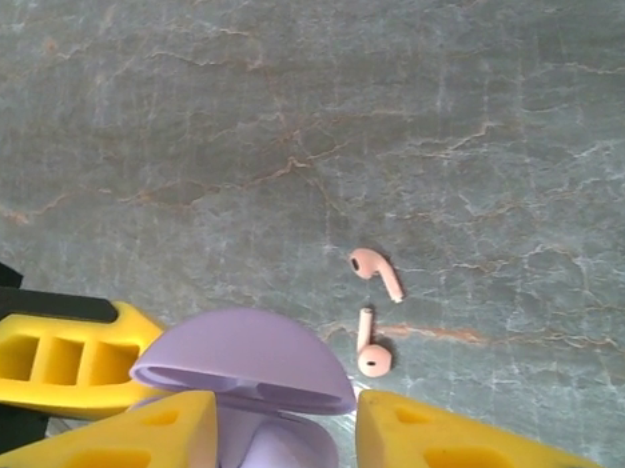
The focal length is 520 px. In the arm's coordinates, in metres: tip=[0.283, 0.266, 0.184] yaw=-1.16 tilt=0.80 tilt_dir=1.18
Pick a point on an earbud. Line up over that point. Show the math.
Earbud: at (277, 459)
Going straight down, the gripper lands at: (332, 394)
Gap right in the picture ≈ -0.010 m
Gap up in the picture ≈ -0.013 m
Picture right, in the arm's axes = (cos(yaw), sin(yaw)) = (cos(-1.16), sin(-1.16)) = (0.399, -0.917)
Picture up, in the arm's axes = (-sin(yaw), cos(yaw)) = (0.917, 0.399)
Move = gap right * picture right + gap up * picture up = -0.010 * (0.399, -0.917) + (-0.013) * (0.917, 0.399) = (-0.016, 0.004) m
Goal = tip + move = (0.283, 0.266) + (-0.016, 0.004) = (0.267, 0.270) m
Distance to move = sqrt((-0.016)^2 + 0.004^2) = 0.016 m
Lined up before the move (within 0.02 m)? 0.016 < 0.02, so yes
